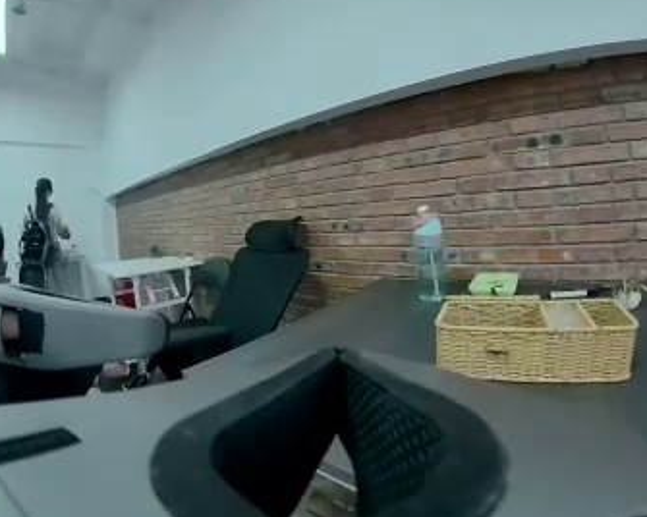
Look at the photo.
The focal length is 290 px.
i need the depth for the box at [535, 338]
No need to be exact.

It's about 0.4 metres away.

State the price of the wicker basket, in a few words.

Can't tell from the photo.

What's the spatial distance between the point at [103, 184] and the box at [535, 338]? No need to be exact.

About 4.5 metres, straight-line.

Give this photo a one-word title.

Workspace

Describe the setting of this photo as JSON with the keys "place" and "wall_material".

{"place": "indoor workspace", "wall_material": "brick, with a plain white section above"}

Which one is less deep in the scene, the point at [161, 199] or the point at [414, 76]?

The point at [414, 76], it seems.

